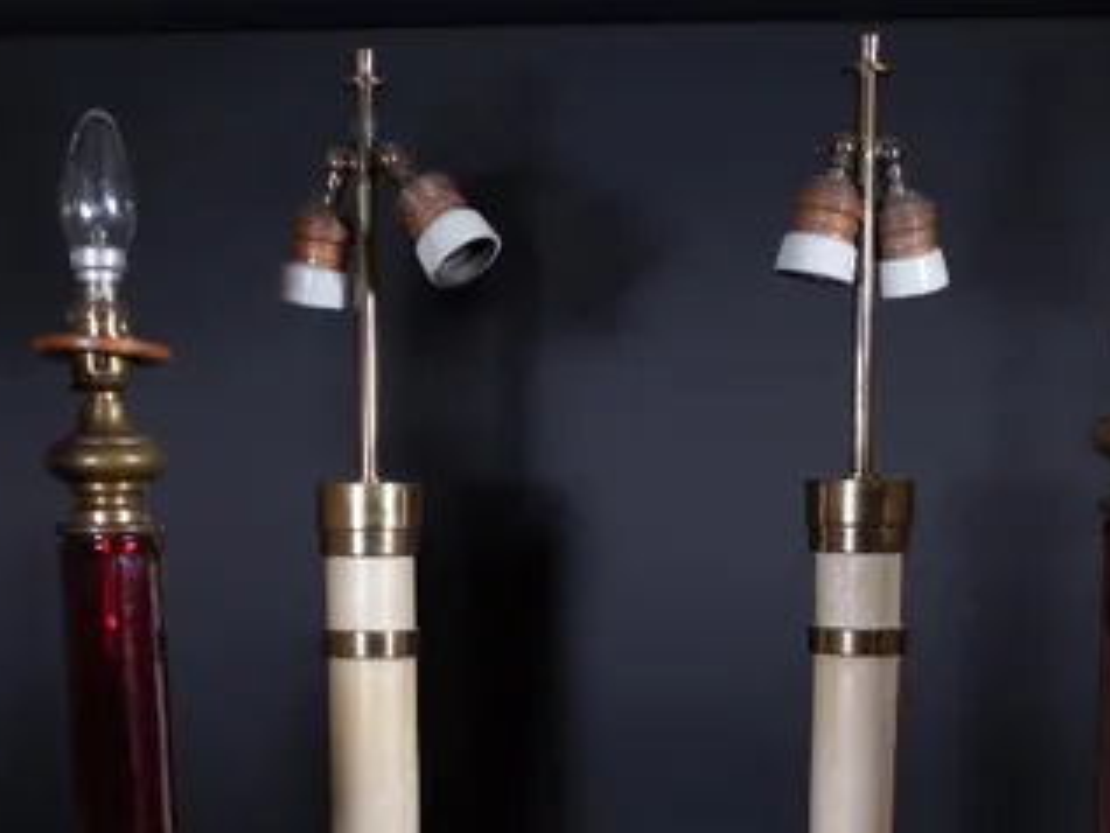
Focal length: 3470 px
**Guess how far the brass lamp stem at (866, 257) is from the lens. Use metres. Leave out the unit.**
1.72

